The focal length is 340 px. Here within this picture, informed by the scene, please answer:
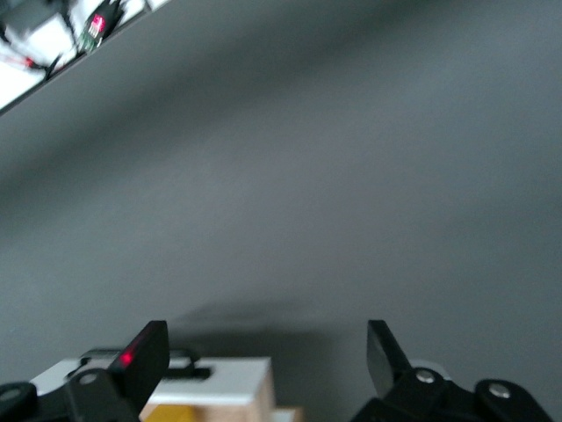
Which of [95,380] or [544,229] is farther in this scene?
[544,229]

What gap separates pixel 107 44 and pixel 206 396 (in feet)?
1.725

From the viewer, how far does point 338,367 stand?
1.785ft

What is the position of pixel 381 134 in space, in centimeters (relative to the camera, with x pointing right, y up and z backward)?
(14.0, 11.0, -48.3)

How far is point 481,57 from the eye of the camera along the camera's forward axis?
0.449m

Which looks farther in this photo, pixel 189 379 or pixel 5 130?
pixel 5 130

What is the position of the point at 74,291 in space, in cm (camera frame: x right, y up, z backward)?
(-37.2, -14.1, -59.9)

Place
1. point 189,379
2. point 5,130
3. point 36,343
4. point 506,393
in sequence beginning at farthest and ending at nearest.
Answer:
point 36,343, point 5,130, point 189,379, point 506,393

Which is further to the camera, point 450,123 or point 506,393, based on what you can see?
point 450,123

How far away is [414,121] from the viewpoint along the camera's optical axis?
47.4 centimetres

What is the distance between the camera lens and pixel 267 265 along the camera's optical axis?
53.7 centimetres

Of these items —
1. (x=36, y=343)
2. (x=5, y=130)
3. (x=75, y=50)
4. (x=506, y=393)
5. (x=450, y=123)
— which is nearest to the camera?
(x=506, y=393)

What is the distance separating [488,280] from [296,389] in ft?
1.137

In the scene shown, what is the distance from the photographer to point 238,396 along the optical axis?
1.254ft

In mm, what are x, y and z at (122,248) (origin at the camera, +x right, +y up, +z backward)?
(-272, -61, -572)

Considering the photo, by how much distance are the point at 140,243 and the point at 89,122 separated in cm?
21.3

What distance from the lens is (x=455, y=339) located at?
1.670 ft

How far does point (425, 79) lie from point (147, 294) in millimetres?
547

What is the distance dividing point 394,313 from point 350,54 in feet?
1.266

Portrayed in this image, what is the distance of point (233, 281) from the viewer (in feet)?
1.804

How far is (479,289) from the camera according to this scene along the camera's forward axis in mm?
493

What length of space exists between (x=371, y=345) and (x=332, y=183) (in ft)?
1.236

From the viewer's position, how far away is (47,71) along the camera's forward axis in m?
0.546
